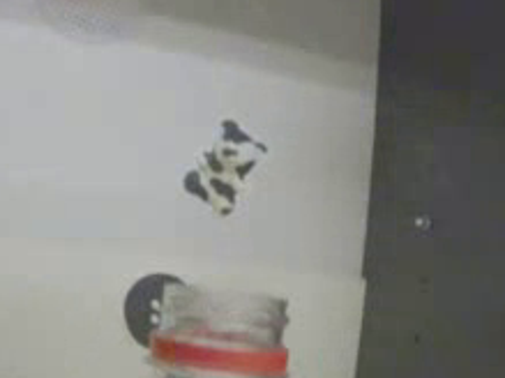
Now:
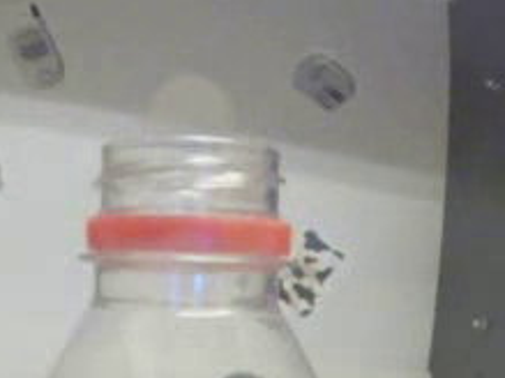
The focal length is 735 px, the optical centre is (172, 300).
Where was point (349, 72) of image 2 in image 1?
out of view
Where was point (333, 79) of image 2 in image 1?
out of view
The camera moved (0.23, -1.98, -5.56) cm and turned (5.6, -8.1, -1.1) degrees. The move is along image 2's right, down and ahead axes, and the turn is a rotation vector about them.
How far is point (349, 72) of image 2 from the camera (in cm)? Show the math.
Match in image 1: out of view, so can't triangulate
Depth by eye ≈ 46.7 cm
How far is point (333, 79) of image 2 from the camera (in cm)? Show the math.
Match in image 1: out of view, so can't triangulate
Depth by eye ≈ 46.4 cm
